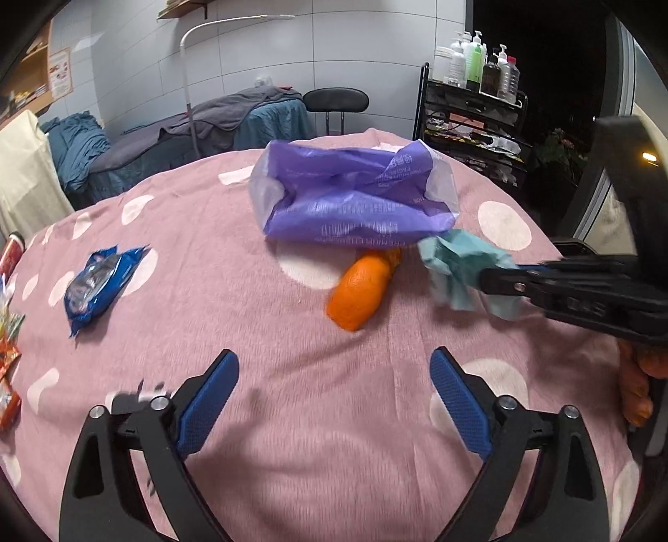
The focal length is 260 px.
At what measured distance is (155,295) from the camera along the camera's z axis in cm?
18.7

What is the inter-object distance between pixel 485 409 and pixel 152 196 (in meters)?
0.462

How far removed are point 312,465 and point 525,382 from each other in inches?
5.44

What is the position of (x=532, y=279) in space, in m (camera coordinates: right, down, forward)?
(0.112, 0.000, 0.114)

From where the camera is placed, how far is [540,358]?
0.413 feet

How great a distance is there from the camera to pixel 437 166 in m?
0.175

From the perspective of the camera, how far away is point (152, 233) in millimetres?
257

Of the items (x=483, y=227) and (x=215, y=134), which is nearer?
(x=483, y=227)

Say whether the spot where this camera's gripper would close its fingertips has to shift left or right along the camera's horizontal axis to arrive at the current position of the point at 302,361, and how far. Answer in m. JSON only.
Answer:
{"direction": "left", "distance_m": 0.021}

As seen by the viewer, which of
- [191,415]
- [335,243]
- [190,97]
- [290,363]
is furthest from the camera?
[190,97]

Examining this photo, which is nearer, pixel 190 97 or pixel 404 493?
pixel 404 493

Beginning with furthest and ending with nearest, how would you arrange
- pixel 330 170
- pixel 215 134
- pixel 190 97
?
pixel 190 97
pixel 215 134
pixel 330 170

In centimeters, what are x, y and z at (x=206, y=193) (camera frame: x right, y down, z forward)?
(-16.5, -11.0, 28.5)

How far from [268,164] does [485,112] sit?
0.808 metres

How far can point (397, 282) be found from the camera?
223 millimetres

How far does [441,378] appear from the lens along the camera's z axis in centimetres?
9.7

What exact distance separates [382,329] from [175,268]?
19.5cm

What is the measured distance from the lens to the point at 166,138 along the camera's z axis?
0.675 m

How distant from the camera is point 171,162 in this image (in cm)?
76.6

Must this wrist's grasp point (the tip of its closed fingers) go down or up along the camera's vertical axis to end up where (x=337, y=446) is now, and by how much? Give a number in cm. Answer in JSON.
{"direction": "down", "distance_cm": 4.3}

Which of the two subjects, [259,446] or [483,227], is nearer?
[259,446]

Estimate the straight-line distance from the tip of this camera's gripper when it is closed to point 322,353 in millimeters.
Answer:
45

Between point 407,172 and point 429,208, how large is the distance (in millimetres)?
33

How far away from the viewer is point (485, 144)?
1.827 feet

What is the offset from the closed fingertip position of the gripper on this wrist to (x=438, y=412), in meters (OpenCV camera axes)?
(0.064, 0.047, 0.003)

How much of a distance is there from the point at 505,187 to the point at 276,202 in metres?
0.735

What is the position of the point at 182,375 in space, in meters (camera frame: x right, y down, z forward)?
(-0.097, 0.061, 0.134)
